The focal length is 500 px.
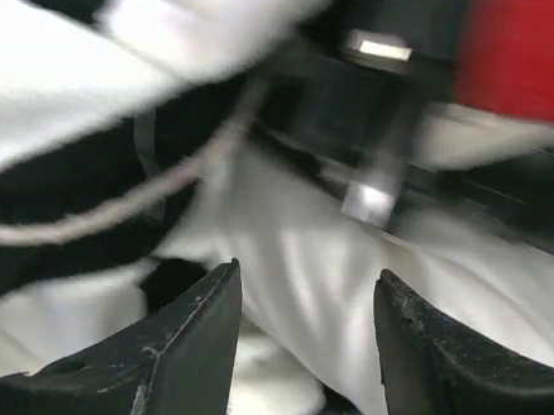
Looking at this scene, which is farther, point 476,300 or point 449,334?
point 476,300

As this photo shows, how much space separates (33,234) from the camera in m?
0.134

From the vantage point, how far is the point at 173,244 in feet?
0.646

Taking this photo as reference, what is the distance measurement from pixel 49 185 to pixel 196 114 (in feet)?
0.139

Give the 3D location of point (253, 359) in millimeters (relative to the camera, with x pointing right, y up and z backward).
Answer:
(-11, -73, -238)

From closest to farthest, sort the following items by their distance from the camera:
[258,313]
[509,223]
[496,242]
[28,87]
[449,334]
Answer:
[449,334] → [28,87] → [509,223] → [496,242] → [258,313]

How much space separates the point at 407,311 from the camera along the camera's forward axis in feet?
0.338

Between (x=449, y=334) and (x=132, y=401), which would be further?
(x=449, y=334)

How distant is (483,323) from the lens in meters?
0.177

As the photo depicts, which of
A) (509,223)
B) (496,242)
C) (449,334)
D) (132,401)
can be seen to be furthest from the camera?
(496,242)

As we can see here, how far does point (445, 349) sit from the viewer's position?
0.082 m

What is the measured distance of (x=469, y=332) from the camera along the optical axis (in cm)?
9.2

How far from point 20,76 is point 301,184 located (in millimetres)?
108

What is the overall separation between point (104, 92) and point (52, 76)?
1.1 cm

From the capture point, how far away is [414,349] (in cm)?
8.5

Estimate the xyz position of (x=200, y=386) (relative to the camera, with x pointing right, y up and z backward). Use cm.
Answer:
(-1.5, -3.5, -9.7)

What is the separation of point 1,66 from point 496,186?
4.95 inches

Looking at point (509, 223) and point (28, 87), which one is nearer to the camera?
point (28, 87)

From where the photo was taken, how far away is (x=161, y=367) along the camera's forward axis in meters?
0.078

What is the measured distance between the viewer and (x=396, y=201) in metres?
0.118

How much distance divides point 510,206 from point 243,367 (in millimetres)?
150

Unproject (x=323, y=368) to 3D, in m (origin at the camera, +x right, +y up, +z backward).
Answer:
(0.020, -0.069, -0.208)

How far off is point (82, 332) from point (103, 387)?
0.145 m
